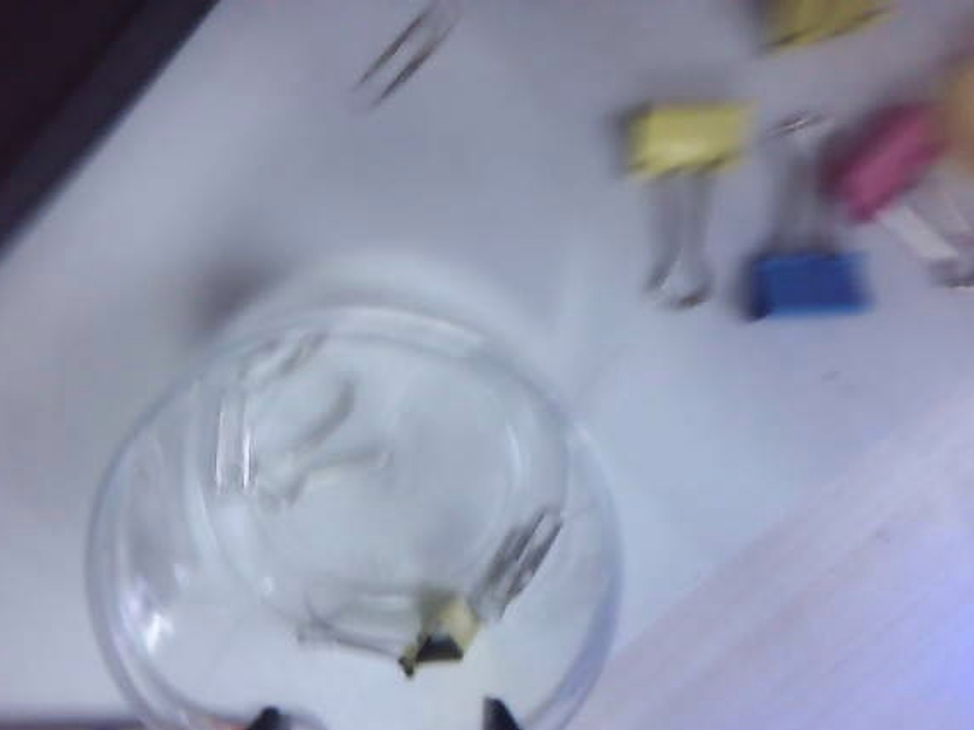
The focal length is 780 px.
Physically, the yellow clip @ (677, 138) is about 1 inch in length.
Taking depth into account, the pink clip @ (899, 153) and the yellow clip @ (677, 138) are 2 inches apart.
The estimated length of the pink clip @ (899, 153) is 1 inch.
